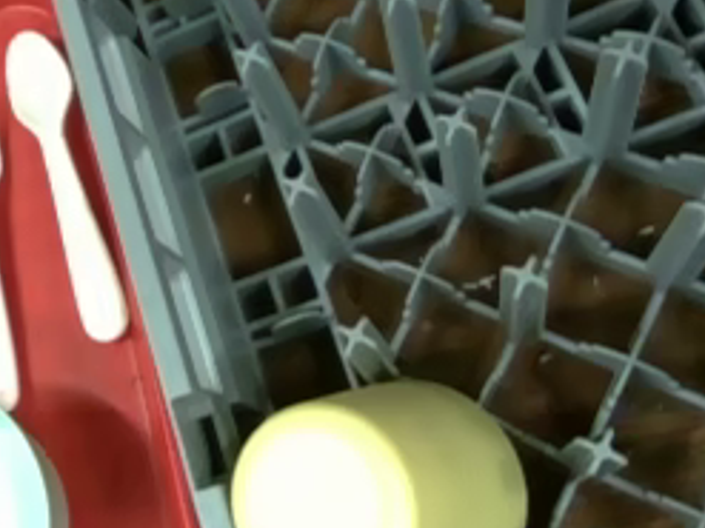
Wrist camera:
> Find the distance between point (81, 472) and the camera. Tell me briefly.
From where the picture was taken, point (81, 472) is about 38.5 cm away.
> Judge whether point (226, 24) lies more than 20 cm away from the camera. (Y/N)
Y
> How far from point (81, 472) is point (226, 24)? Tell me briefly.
Point (81, 472) lies at a distance from point (226, 24) of about 20.7 cm.
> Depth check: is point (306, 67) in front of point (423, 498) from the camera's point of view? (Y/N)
N
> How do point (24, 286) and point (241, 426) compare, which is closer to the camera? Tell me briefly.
Measured from the camera, the closer of point (24, 286) and point (241, 426) is point (241, 426).
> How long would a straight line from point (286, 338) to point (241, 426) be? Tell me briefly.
The straight-line distance between point (286, 338) and point (241, 426) is 5.8 cm.
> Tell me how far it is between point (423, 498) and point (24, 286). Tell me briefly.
The segment joining point (423, 498) and point (24, 286) has a length of 22.6 cm.
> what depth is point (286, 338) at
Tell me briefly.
Relative to the camera, point (286, 338) sits at a depth of 37.7 cm.
